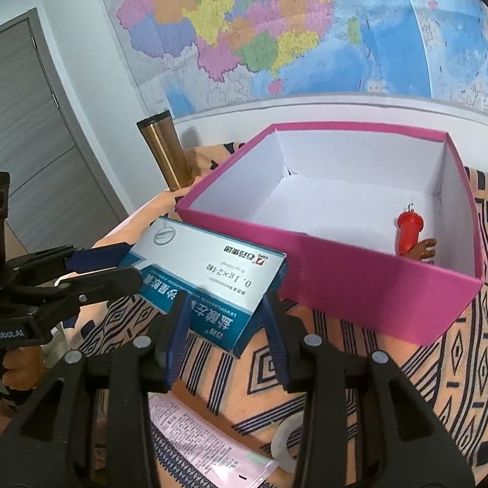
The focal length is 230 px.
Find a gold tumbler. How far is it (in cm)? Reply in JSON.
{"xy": [157, 129], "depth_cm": 46.3}
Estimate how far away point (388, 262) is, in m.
0.12
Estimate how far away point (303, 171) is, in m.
0.39
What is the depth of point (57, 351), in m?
1.20
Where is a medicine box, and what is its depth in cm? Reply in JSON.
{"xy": [226, 275], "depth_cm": 13.7}
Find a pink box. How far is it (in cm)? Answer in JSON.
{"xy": [321, 192], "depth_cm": 34.7}
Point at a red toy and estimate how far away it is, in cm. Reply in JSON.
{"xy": [409, 221], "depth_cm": 20.6}
